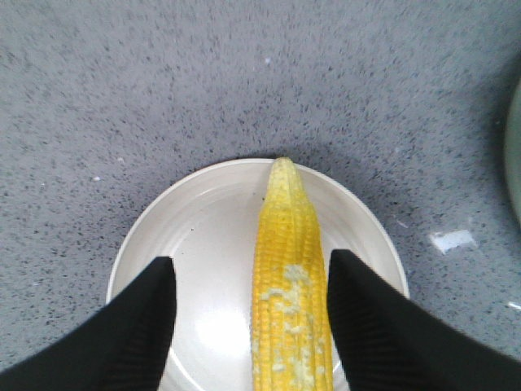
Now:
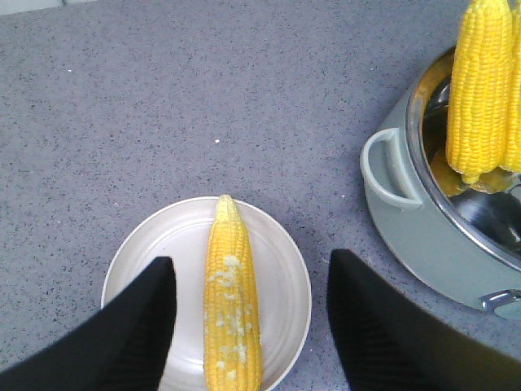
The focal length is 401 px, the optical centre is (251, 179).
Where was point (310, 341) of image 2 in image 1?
hidden
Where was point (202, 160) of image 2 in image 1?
[244, 93]
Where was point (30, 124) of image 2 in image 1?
out of view
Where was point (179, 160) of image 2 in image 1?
[210, 91]
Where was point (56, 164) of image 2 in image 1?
[30, 94]
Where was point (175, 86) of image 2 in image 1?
out of view
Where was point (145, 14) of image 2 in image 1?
out of view
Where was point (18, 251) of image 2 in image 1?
out of view
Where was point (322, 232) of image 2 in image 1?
[424, 212]
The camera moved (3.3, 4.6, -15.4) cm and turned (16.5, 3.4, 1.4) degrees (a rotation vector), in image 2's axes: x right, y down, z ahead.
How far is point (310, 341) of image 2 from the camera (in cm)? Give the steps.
Same point in image 1: hidden, so can't triangulate
Depth by eye ≈ 39.1 cm
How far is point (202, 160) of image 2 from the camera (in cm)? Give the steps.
Same point in image 1: (244, 93)
Lens distortion: small
With the camera's turn undone = (244, 93) rotated by (-16.5, -3.4, -1.4) degrees = (220, 210)
Parallax in y = 210 - 160 = 50 px
Pixels from centre = 210 - 179 = 31 px
Depth = (focal length * move down - pixels from centre * move ahead) / parallax = (401 * 4.6 - 31 * (-15.4)) / 50 = (1844.6 - (-477.4)) / 50 = 2322 / 50 = 46.4 cm
